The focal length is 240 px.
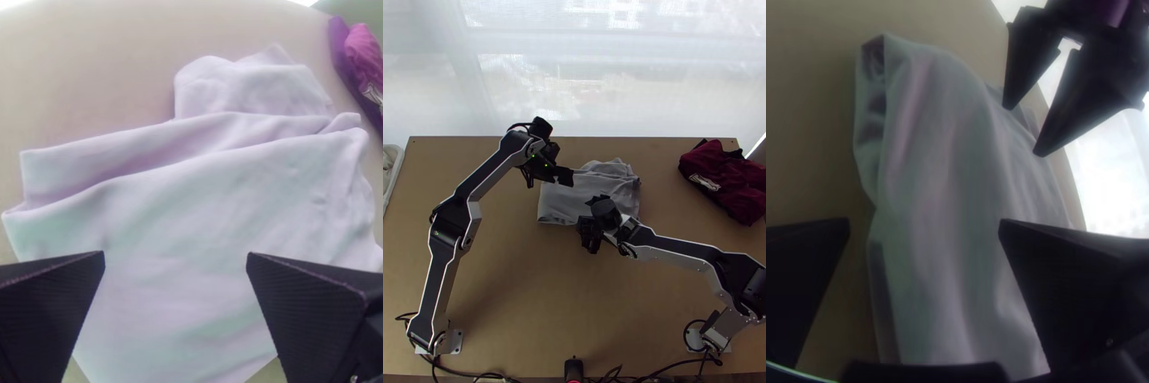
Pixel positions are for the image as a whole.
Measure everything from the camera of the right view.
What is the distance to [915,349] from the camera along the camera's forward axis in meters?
0.107

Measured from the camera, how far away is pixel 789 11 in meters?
0.116

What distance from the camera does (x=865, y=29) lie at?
165 mm

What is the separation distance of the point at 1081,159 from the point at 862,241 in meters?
0.577

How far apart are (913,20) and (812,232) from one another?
24.4 cm

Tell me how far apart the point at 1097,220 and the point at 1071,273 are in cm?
57.1

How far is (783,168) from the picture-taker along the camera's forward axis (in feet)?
0.343

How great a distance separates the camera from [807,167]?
0.114 m

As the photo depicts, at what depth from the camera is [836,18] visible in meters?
0.146

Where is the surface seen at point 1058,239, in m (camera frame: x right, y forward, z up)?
(0.031, 0.068, -0.015)

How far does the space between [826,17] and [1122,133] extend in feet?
2.008

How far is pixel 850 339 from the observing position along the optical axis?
106 mm

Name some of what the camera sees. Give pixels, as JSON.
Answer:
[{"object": "folded shirt", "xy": [947, 185]}]

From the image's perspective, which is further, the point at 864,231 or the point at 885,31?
the point at 885,31

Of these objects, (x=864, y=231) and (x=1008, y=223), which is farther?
(x=864, y=231)

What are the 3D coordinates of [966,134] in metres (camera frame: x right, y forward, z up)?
(0.006, 0.157, 0.037)

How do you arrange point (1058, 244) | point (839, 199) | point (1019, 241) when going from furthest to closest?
1. point (839, 199)
2. point (1019, 241)
3. point (1058, 244)

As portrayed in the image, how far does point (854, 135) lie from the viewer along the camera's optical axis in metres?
0.138
